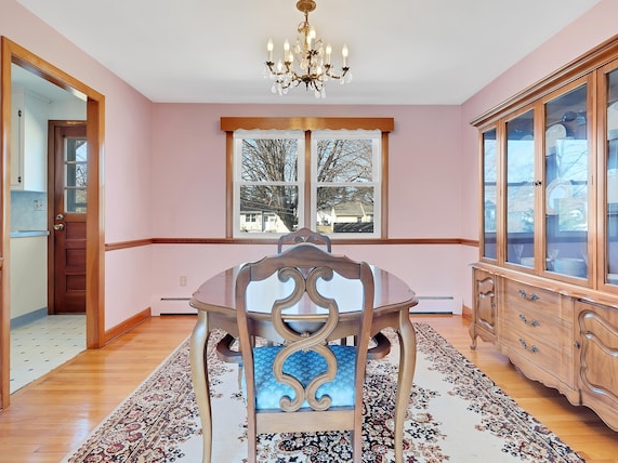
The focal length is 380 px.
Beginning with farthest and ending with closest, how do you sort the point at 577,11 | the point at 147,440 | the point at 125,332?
the point at 125,332 → the point at 577,11 → the point at 147,440

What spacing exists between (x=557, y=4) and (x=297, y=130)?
2.50m

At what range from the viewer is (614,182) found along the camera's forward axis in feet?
5.99

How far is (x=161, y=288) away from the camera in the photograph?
166 inches

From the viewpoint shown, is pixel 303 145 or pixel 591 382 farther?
pixel 303 145

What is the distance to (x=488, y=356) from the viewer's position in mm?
2942

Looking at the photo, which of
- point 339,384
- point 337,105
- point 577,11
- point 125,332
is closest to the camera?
point 339,384

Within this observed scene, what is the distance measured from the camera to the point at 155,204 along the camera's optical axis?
4208 millimetres

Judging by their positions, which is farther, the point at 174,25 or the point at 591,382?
the point at 174,25

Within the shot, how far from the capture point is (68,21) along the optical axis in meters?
2.49

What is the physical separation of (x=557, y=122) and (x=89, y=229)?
11.4 feet

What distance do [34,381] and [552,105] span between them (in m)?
3.71

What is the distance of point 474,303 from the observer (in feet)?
10.1

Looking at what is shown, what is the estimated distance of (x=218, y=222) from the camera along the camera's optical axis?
13.8ft

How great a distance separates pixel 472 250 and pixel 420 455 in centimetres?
266

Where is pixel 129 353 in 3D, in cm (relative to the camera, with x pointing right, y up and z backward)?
(-143, -97, -300)

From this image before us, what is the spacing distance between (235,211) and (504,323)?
2881mm

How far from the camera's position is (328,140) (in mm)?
4297

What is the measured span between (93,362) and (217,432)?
4.81 ft

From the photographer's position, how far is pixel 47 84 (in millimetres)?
3729

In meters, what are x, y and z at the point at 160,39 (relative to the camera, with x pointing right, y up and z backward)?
(-1.08, 1.40, -2.74)

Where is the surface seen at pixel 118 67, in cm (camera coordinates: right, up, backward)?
(-166, 142, -327)

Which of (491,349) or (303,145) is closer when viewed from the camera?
(491,349)
